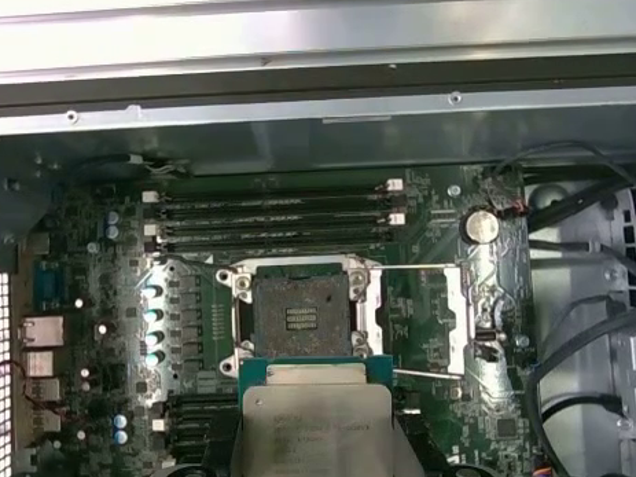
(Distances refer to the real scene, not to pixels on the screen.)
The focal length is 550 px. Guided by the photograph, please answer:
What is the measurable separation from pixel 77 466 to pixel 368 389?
0.250m

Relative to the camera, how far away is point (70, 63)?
1.186ft

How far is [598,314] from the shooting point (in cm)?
35.8

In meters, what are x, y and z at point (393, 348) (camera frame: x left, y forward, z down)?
(-0.046, 0.338, 0.067)

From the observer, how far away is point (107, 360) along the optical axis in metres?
0.330

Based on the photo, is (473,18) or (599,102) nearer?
(599,102)

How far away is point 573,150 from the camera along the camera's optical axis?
33.1cm

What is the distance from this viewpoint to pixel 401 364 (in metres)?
0.338

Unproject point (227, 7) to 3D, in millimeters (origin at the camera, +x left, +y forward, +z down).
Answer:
(63, 370, -160)

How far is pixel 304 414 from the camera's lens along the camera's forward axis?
0.158m

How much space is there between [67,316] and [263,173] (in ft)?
0.474

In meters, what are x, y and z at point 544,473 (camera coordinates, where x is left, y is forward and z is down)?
(-0.129, 0.321, 0.134)

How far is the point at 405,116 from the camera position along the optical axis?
7.88 inches

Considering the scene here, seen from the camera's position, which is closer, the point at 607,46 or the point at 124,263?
the point at 124,263

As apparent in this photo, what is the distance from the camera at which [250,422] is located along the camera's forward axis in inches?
6.18

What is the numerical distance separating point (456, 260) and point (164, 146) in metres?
0.188

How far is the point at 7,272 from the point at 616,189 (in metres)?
0.368

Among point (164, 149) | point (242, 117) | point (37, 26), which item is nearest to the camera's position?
point (242, 117)

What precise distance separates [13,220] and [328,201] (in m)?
0.178

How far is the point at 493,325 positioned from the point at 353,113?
200 mm

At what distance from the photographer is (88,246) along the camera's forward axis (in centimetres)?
33.2

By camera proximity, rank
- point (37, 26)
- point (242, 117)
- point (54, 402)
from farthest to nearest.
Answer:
1. point (37, 26)
2. point (54, 402)
3. point (242, 117)

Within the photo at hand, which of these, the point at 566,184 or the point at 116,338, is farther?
the point at 566,184
